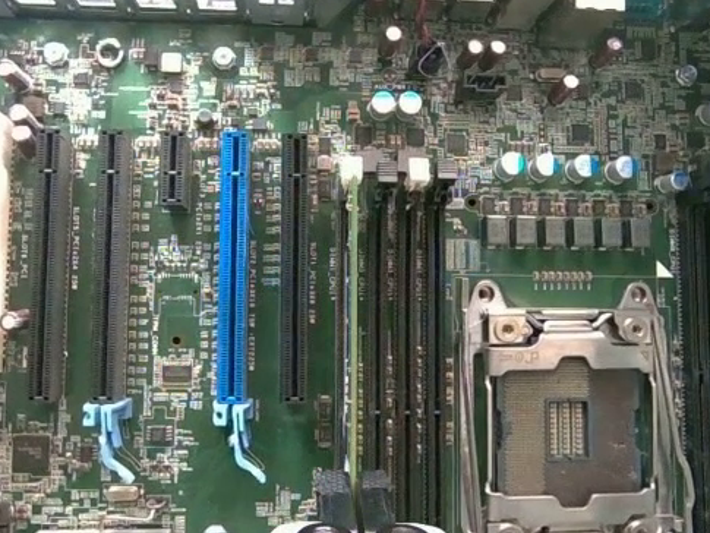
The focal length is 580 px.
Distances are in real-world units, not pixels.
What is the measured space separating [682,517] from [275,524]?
0.14 m

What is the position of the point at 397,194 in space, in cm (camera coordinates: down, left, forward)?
(-2.5, -1.4, 19.8)

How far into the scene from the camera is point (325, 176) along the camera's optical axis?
0.20 metres

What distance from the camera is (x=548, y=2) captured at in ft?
0.65

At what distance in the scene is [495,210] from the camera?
210 mm

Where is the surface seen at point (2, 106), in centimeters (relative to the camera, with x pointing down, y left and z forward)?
(-5.6, 12.3, 19.4)

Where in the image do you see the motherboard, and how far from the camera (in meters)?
(180, 341), 0.194 meters

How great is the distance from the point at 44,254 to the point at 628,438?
0.693 feet

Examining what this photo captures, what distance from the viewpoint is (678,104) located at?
22.2 centimetres

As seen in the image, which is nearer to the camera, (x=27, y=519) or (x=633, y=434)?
(x=27, y=519)

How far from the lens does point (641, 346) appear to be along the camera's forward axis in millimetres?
206

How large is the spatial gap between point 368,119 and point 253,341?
8.9 centimetres

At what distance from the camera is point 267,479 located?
194 mm

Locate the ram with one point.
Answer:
(352, 311)

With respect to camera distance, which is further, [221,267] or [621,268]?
[621,268]

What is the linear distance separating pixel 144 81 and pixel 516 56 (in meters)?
0.14

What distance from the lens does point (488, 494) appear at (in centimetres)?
19.7

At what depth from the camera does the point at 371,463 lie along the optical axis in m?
0.20
